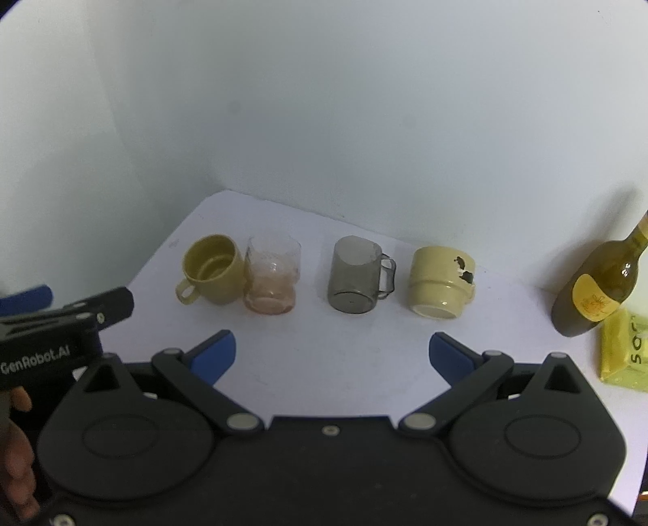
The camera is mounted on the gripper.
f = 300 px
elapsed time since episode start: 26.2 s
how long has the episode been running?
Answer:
26.2 s
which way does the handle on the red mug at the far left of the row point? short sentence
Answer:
The mug at the far left isn't red, it's a mustard yellow, and its handle points left toward the camera.
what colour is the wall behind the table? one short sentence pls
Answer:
The wall is white.
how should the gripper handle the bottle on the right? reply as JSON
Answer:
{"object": "bottle", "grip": "around the body, firm but gentle", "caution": "looks like glass, so keep it upright and avoid knocking it against the wall"}
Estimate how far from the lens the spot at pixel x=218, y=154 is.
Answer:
496 millimeters
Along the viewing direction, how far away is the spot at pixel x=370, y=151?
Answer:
381 millimeters
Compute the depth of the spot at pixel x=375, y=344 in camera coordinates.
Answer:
387 millimeters
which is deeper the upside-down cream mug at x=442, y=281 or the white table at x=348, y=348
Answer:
the white table
